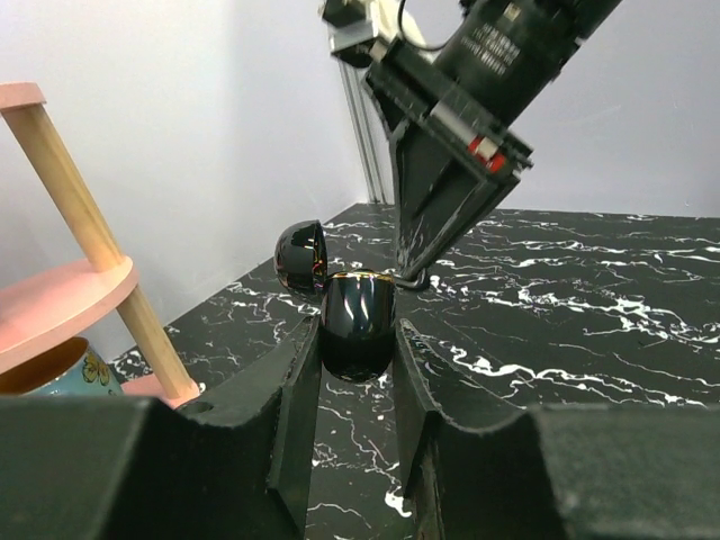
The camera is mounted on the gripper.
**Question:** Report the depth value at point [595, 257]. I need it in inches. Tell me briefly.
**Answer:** Somewhere near 23.4 inches.

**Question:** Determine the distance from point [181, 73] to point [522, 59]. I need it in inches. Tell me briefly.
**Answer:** Roughly 24.5 inches in a straight line.

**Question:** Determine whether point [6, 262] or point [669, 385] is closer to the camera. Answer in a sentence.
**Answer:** It's point [669, 385].

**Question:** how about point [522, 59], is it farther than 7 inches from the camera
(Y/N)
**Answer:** Y

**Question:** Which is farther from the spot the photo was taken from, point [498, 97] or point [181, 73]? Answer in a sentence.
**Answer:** My answer is point [181, 73].

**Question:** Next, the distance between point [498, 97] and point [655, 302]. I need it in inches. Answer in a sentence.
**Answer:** It's about 15.4 inches.

